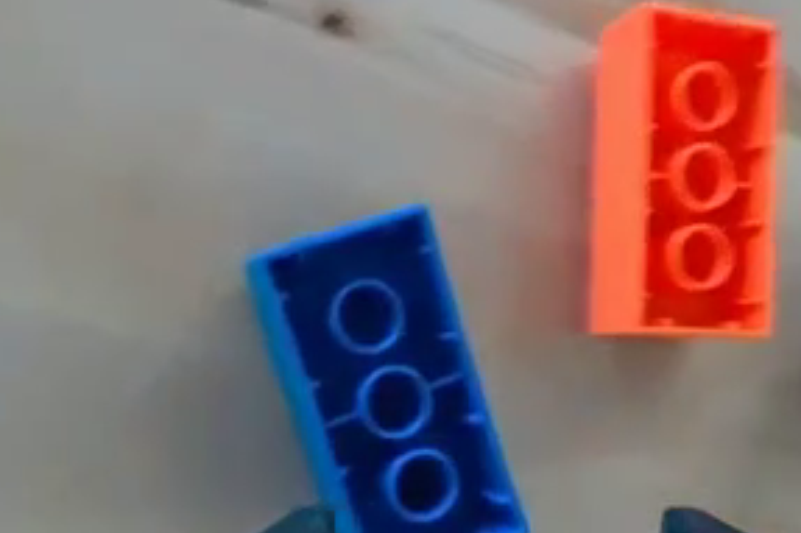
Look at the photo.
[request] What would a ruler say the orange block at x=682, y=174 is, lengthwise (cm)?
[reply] 6.4 cm.
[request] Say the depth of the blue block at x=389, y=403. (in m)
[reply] 0.167 m.
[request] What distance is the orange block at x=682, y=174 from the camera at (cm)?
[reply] 17.9 cm.
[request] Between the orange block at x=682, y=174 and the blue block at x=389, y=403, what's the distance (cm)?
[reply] 7.4 cm.
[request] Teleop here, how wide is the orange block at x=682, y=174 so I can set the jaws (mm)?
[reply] 37 mm.
